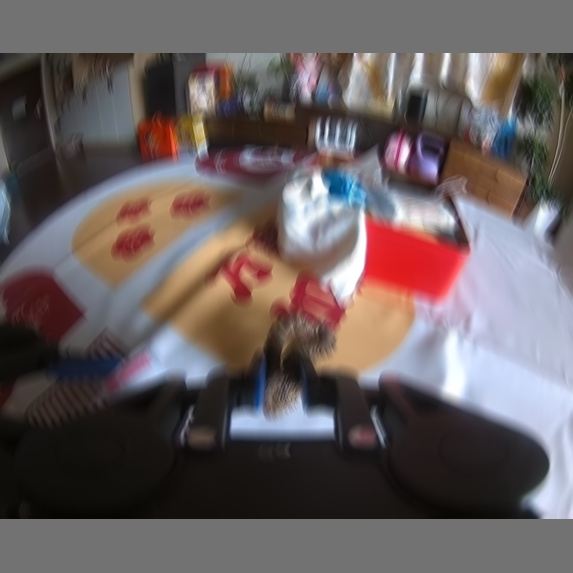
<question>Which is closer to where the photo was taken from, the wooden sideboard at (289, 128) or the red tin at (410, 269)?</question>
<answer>The red tin.</answer>
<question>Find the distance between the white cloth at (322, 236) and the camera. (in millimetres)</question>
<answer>About 226 mm.</answer>
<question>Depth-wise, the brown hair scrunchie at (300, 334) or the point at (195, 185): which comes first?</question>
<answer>The brown hair scrunchie at (300, 334).</answer>
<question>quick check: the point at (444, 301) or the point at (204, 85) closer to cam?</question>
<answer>The point at (444, 301).</answer>
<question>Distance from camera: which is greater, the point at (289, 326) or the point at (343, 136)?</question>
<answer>The point at (343, 136).</answer>
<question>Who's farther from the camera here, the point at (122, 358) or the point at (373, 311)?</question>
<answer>The point at (373, 311).</answer>
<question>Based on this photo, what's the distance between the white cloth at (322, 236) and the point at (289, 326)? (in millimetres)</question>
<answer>About 108 mm.</answer>
